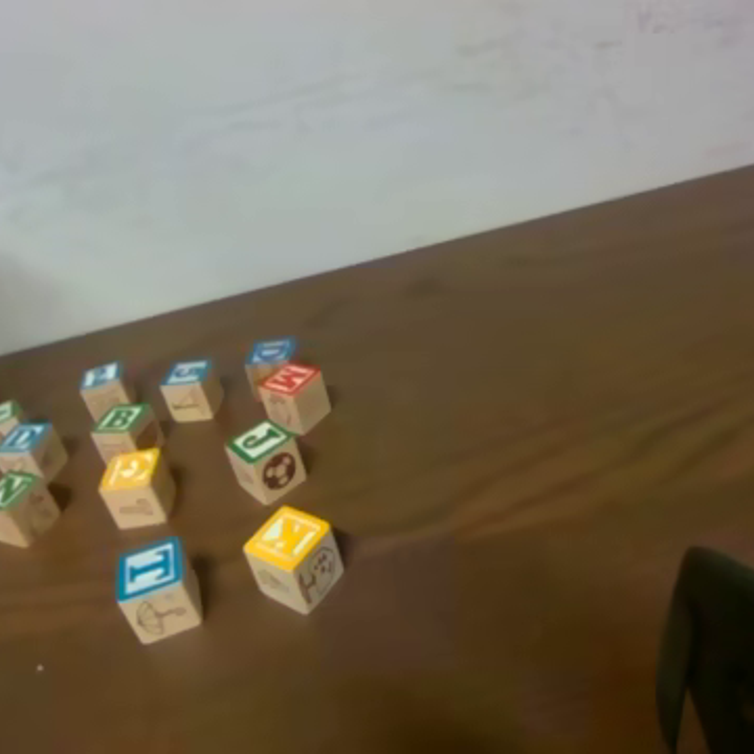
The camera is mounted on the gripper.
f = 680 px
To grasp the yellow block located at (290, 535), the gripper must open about 2.8 cm.
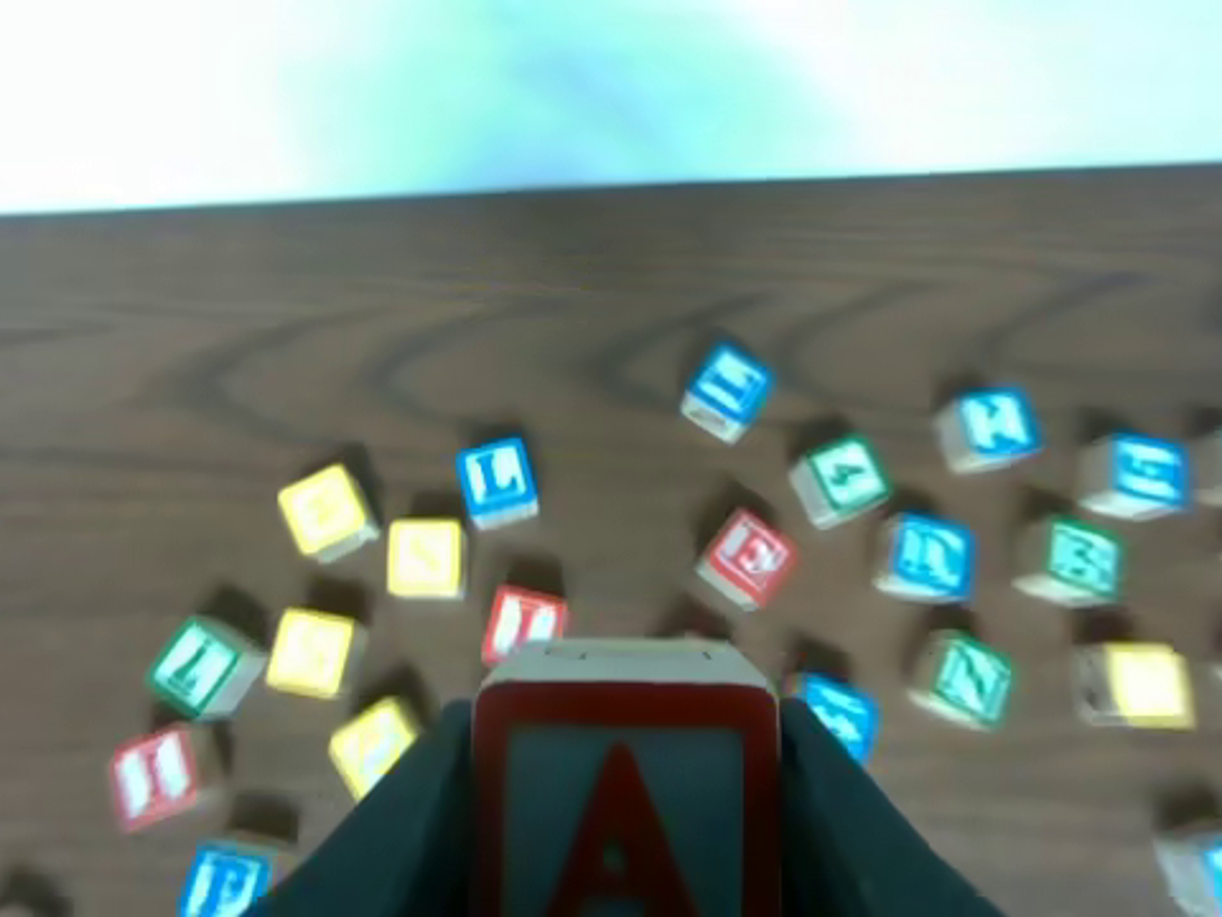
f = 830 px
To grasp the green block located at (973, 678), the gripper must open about 3.2 cm.
